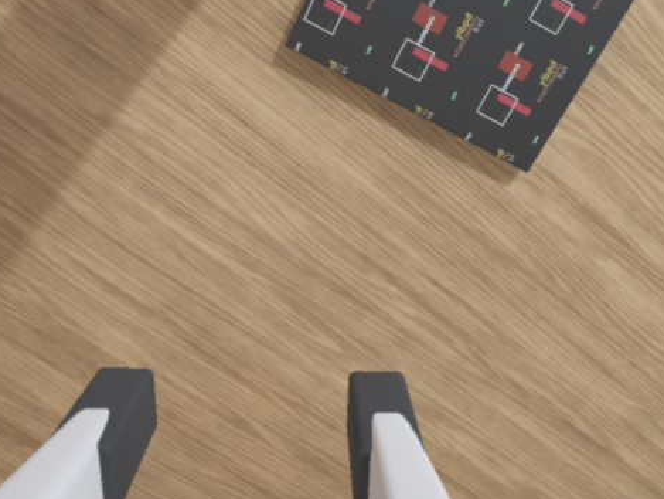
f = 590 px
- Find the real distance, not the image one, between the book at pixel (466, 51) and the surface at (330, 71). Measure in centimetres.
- 8.3 cm
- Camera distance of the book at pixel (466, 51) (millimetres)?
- 360 mm
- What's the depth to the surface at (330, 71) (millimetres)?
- 374 mm
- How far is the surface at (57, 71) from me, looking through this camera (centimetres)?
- 37.1 cm
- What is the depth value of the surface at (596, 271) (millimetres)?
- 418 mm
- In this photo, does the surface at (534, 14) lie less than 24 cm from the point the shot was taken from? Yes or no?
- no
